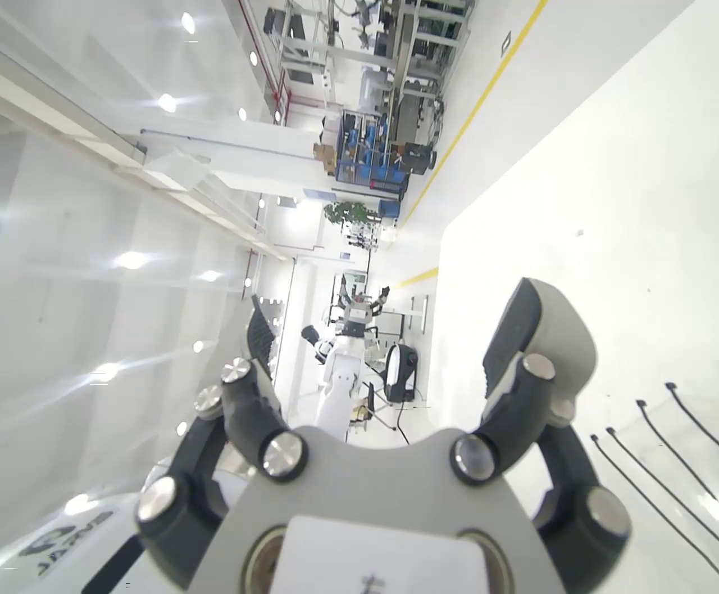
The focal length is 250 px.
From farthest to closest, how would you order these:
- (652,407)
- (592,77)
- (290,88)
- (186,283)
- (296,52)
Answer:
(290,88) → (186,283) → (296,52) → (592,77) → (652,407)

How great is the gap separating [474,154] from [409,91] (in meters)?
2.027

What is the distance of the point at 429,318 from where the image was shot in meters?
2.838

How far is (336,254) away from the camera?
694.5cm

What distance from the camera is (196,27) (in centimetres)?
453.0

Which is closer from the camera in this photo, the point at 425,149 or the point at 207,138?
the point at 425,149

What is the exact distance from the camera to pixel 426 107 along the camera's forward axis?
3.971 meters

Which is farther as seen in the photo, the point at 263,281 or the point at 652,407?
the point at 263,281

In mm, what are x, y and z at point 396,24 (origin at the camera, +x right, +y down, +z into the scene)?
(198, -3172, 3136)

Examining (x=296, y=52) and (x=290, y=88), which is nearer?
(x=296, y=52)

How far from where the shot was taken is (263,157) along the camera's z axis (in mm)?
4835

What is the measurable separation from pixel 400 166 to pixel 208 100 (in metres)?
4.165

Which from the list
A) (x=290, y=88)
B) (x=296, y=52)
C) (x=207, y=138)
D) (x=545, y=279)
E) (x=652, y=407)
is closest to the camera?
(x=652, y=407)

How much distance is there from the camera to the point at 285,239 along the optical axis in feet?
22.619

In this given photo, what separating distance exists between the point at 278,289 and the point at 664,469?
7.468 meters

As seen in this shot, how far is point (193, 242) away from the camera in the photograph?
530.1 cm

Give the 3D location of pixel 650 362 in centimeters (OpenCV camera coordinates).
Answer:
(23.7, 7.5, 22.0)

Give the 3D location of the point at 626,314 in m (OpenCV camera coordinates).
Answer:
(0.240, 0.035, 0.245)

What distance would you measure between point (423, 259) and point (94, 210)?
491.1 centimetres

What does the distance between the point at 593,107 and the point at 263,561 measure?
0.477 m

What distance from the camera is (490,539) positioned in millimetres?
47

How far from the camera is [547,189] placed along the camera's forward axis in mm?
374

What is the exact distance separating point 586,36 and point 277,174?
4.818 metres
